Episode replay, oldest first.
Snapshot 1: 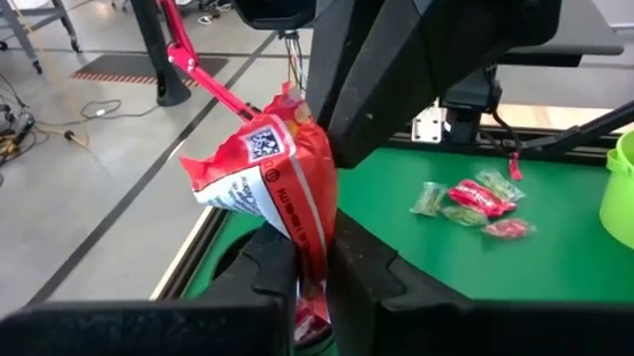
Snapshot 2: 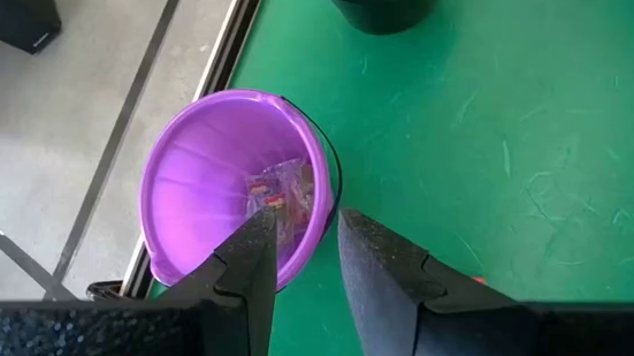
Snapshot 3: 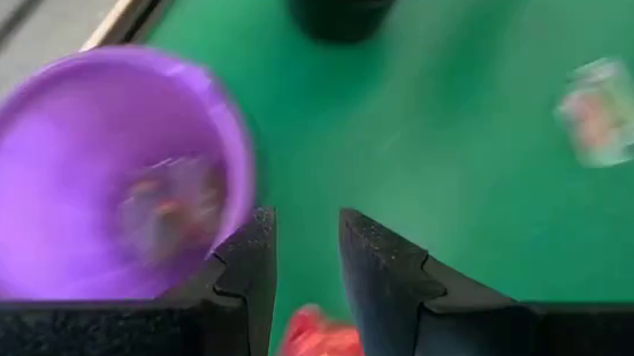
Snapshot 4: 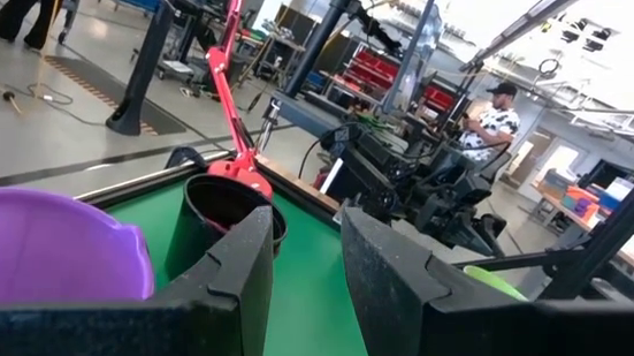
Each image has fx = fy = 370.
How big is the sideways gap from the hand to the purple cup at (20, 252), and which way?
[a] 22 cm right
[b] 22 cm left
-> [b] 22 cm left
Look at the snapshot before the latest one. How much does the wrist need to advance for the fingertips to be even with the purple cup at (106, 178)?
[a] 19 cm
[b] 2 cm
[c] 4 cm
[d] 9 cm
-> [a] 19 cm
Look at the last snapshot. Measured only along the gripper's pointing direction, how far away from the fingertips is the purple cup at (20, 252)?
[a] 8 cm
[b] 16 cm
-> [b] 16 cm
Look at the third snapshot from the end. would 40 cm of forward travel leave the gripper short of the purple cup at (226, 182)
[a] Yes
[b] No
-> [b] No
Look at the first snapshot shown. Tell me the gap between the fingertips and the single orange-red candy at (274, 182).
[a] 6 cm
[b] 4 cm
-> [b] 4 cm
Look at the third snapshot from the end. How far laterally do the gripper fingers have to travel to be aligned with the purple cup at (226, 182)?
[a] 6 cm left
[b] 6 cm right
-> [a] 6 cm left
